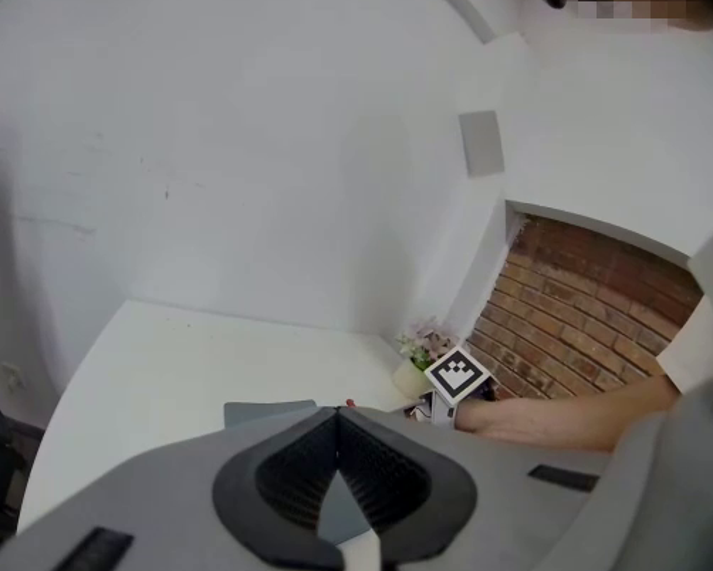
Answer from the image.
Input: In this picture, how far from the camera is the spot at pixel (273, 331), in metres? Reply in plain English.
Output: Along the camera's viewing axis, the spot at pixel (273, 331) is 0.536 m out.
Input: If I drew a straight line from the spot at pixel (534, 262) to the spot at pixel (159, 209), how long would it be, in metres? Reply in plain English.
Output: Straight-line distance, the spot at pixel (534, 262) to the spot at pixel (159, 209): 1.175 m.
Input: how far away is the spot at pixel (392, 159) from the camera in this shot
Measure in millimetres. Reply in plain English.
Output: The distance between the lens and the spot at pixel (392, 159) is 603 mm.
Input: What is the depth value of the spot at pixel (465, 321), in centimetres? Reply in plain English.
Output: Measured from the camera, the spot at pixel (465, 321) is 82.9 cm away.
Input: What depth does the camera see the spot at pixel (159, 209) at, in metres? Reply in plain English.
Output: The spot at pixel (159, 209) has a depth from the camera of 0.347 m.
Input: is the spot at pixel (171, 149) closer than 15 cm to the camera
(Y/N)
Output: N.
